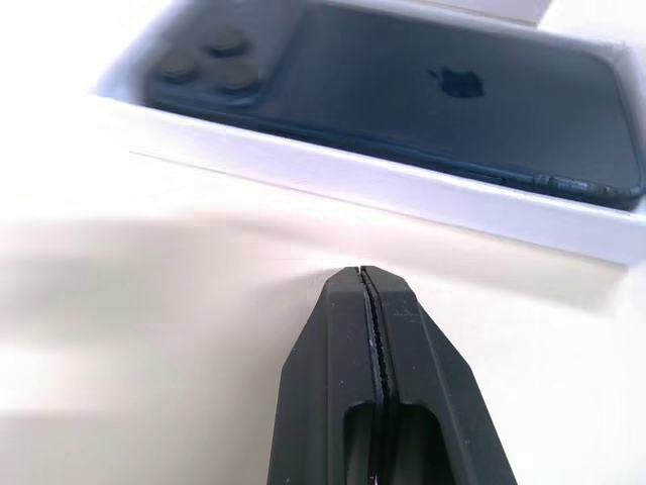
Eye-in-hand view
- How far is the surface at (277, 73) beyond the surface at (309, 326) as seen from the camera in inches? Return JSON.
- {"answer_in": 1.9}
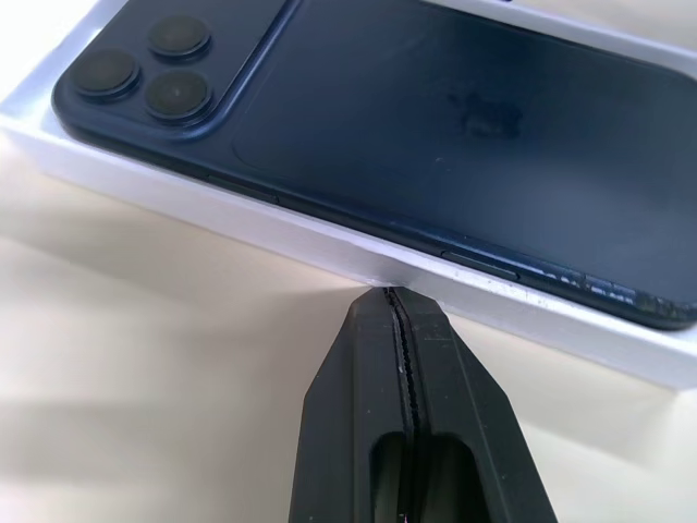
- How far is the surface at (532, 119) beyond the surface at (382, 335) as seen from the camera in inches? Return JSON.
- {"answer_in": 1.2}
